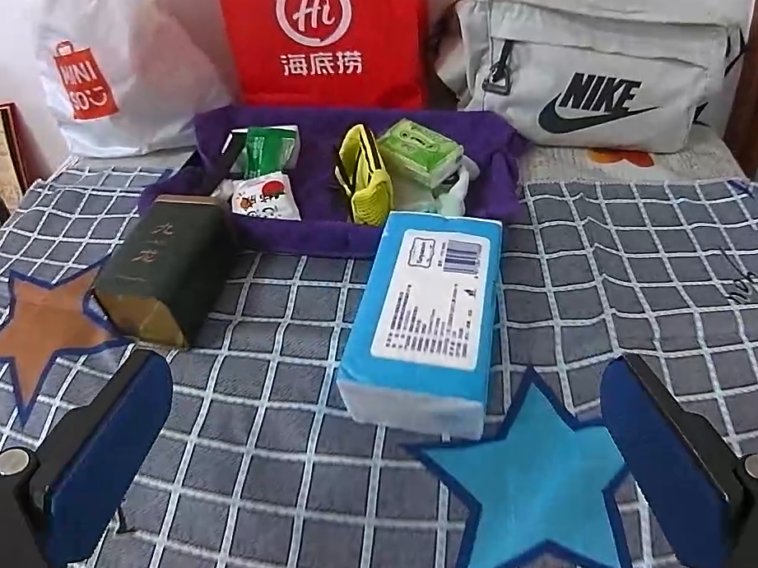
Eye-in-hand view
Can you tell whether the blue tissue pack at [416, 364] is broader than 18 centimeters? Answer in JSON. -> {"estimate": false}
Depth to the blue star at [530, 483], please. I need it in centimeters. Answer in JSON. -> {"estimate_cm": 27.5}
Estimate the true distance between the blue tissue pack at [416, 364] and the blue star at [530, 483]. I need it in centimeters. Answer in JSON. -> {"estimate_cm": 10.8}
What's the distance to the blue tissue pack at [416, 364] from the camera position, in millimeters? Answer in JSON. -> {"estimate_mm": 294}
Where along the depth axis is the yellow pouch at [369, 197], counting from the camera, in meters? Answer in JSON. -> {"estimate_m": 0.418}
